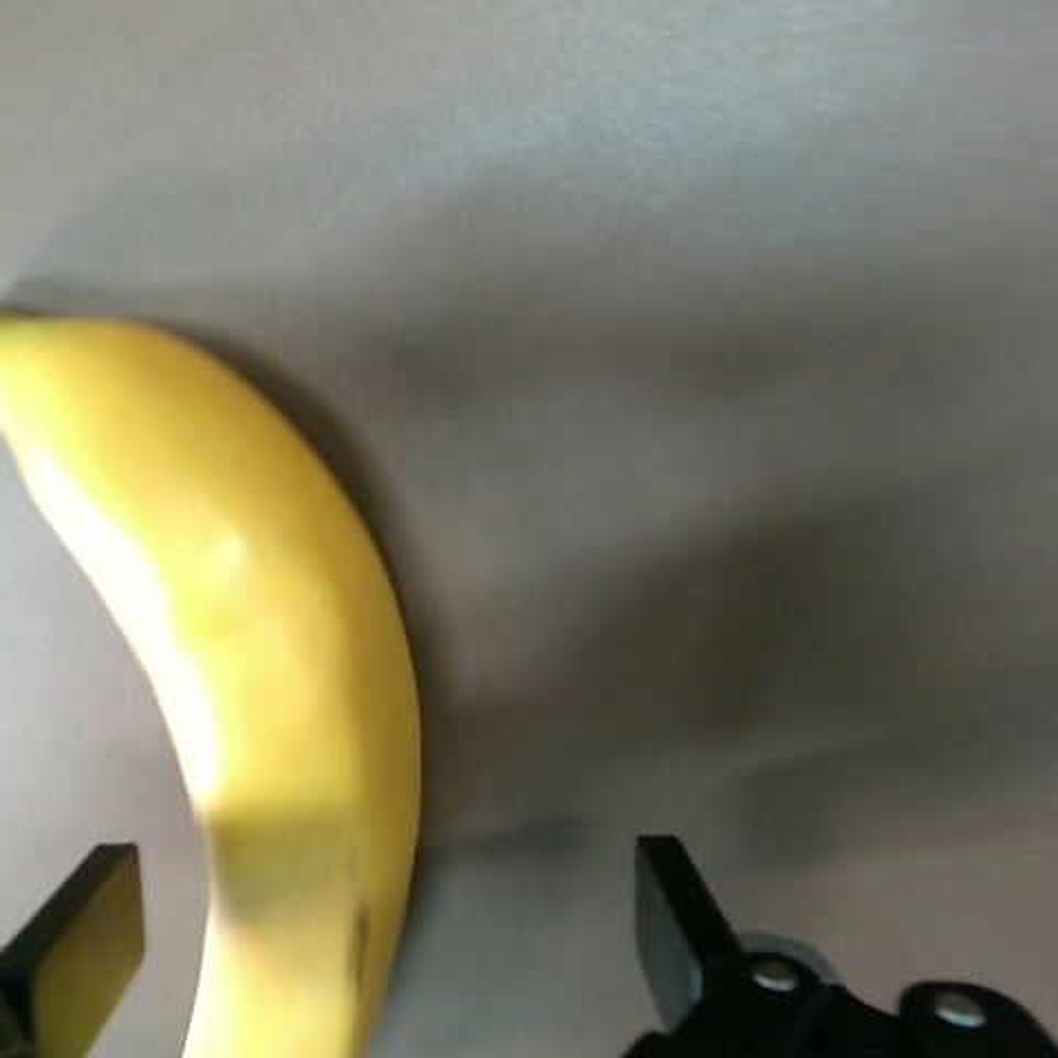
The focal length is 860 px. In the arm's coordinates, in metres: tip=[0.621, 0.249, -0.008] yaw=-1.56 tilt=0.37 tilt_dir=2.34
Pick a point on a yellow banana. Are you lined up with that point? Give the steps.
Yellow banana: at (228, 552)
Spot straight below the gripper: (394, 861)
Offset right in the picture: about -0.015 m
Offset up in the picture: about 0.070 m
Picture right, in the arm's axes = (cos(yaw), sin(yaw)) = (cos(-1.56), sin(-1.56)) = (0.011, -1.000)
Picture up, in the arm's axes = (-sin(yaw), cos(yaw)) = (1.000, 0.011)
Move = offset right * picture right + offset up * picture up = -0.015 * (0.011, -1.000) + 0.070 * (1.000, 0.011) = (0.070, 0.016) m
Target = tip + move = (0.621, 0.249) + (0.070, 0.016) = (0.691, 0.265) m
Length of the move = sqrt(0.070^2 + 0.016^2) = 0.072 m
Lined up (within 0.02 m)? 0.072 >= 0.02, so no
